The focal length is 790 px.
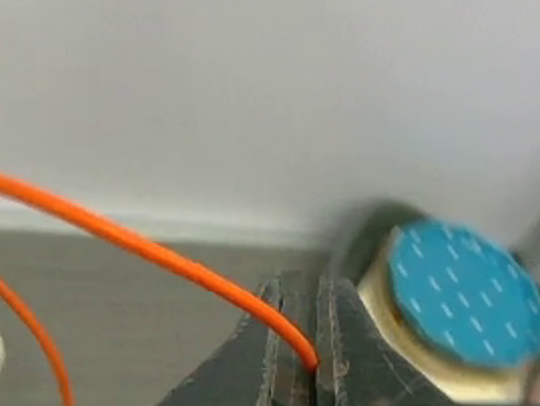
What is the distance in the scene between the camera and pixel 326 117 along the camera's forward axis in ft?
2.728

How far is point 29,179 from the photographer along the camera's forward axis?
799 millimetres

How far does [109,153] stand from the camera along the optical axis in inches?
31.46

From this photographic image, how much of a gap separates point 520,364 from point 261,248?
12.43 inches

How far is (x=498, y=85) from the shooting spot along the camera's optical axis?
0.859 m

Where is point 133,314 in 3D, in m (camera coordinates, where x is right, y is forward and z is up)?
(-0.130, 0.774, -0.107)

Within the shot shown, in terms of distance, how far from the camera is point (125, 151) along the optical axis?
802mm

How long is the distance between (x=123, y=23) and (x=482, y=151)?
18.22 inches

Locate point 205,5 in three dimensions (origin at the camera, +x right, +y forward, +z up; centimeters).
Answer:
(-5.5, 69.7, 17.4)

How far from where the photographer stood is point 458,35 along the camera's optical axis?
0.791 m

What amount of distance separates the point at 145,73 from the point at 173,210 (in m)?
0.194

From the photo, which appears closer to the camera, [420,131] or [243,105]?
[243,105]

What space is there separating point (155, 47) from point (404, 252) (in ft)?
1.195

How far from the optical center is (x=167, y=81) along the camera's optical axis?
2.460ft

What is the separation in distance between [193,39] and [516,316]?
0.475 metres

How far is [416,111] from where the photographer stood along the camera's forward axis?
859 millimetres

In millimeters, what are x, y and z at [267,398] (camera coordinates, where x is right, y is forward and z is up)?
(0, 91, -22)

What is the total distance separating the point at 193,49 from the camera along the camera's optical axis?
28.71 inches

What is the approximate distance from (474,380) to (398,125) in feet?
0.942
